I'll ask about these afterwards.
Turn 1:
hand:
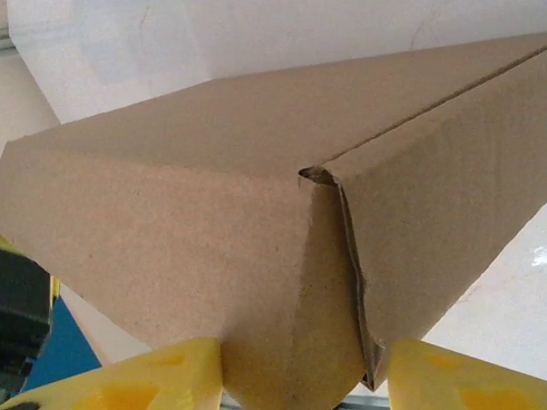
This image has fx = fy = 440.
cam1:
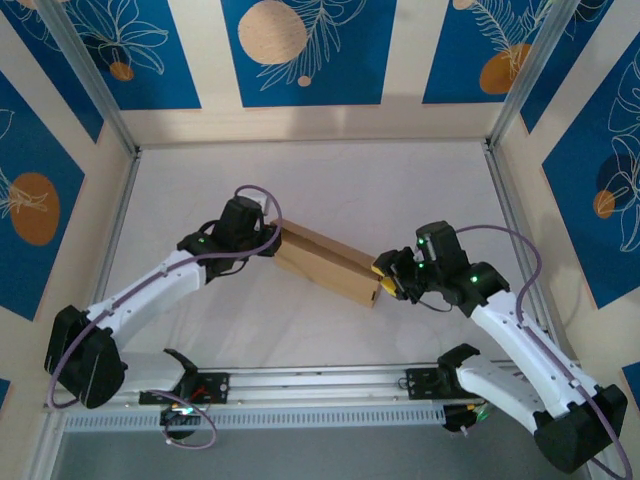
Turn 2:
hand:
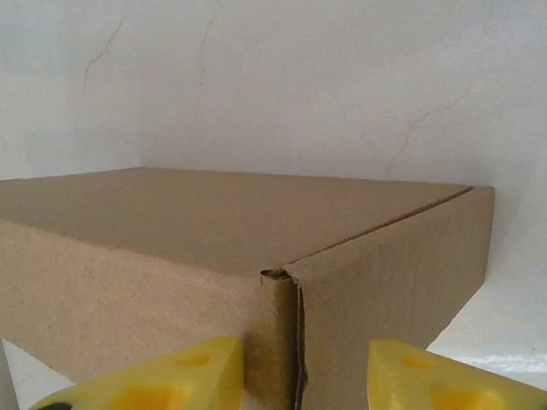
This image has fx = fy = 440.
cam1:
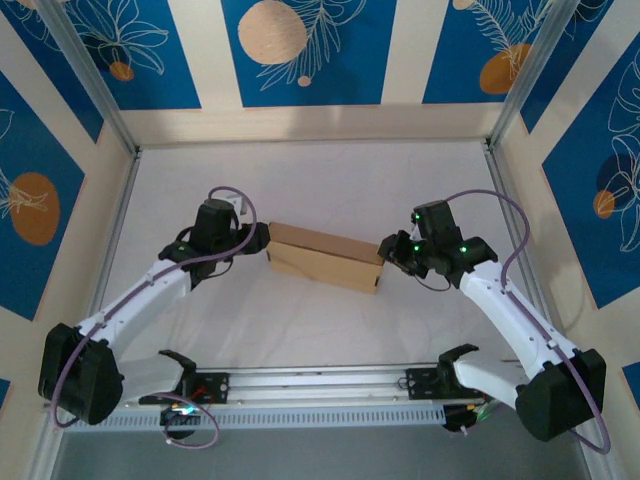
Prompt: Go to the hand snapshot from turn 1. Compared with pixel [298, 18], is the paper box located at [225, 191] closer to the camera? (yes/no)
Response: Yes.

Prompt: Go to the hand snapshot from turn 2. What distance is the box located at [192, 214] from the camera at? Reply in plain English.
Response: 16.4 centimetres from the camera.

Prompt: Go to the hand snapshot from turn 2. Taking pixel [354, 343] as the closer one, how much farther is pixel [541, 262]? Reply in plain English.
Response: 8.7 centimetres, approximately.

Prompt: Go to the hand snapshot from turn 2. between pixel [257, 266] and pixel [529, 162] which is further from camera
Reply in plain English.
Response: Pixel [529, 162], by depth.

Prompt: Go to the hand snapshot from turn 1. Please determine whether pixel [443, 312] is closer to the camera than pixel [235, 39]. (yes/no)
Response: Yes.

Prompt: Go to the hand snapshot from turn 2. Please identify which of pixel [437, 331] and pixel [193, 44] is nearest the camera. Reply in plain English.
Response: Going with pixel [437, 331].

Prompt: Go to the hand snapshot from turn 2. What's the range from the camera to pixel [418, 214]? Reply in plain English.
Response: That's 15.1 centimetres.

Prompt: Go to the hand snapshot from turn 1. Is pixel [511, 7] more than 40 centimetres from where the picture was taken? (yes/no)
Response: No.

